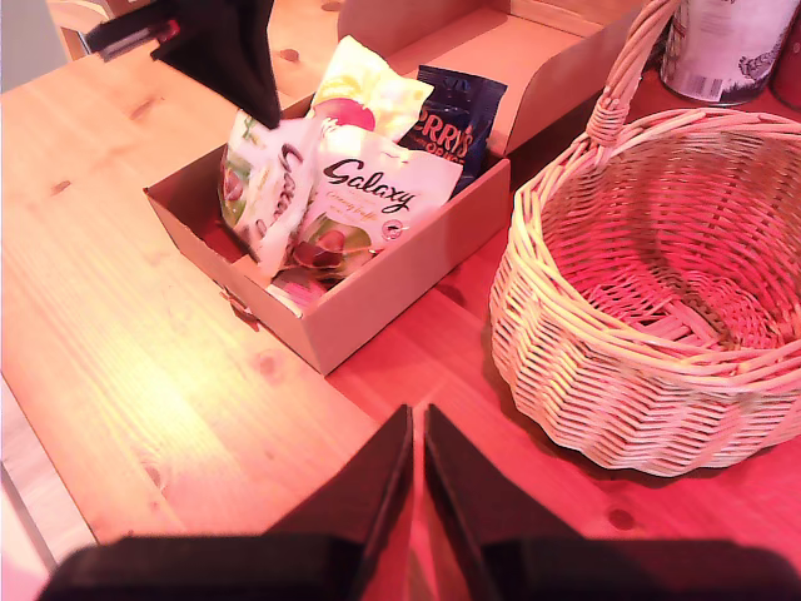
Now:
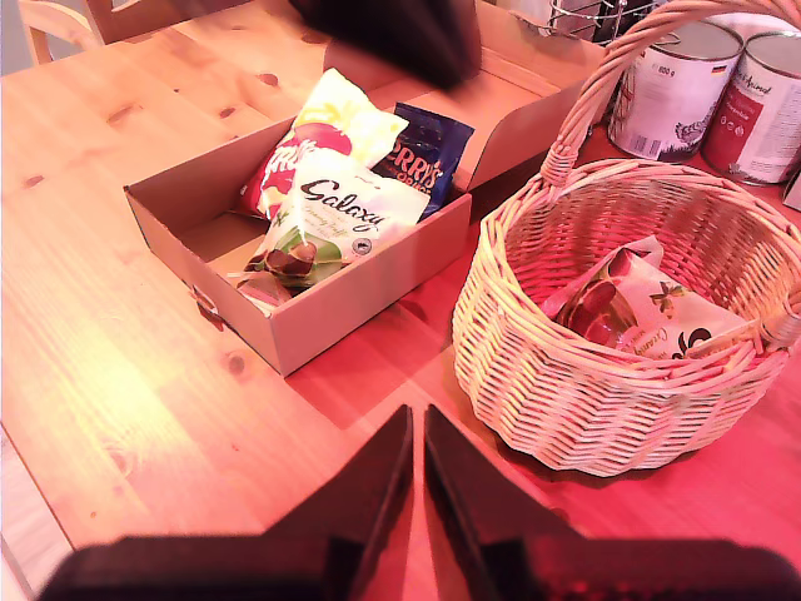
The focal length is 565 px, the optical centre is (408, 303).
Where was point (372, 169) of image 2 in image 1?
[398, 143]
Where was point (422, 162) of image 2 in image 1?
[452, 128]
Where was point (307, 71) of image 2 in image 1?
[327, 42]
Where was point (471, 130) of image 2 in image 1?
[503, 87]
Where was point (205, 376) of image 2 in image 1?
[237, 379]
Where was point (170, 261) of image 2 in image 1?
[196, 260]
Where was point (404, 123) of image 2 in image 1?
[429, 88]
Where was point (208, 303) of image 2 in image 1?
[240, 303]
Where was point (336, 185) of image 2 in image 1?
[360, 164]
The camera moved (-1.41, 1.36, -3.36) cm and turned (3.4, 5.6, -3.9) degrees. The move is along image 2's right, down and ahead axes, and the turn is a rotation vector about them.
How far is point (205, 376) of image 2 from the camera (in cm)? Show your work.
Match in image 1: (237, 379)
Lens distortion: small
Corrected for the turn = (237, 379) rotated by (-3.4, -5.6, 3.9) degrees = (166, 403)
Parallax in x = 166 − 205 = -39 px
Pixels from centre = 166 − 408 = -242 px
Depth = (focal length × move right − pixels from centre × move ahead) / parallax = (565 × (-1.41) − (-242) × (-3.36)) / (-39) = (-796.65 − 813.12) / (-39) = -1609.77 / (-39) = 41.3 cm
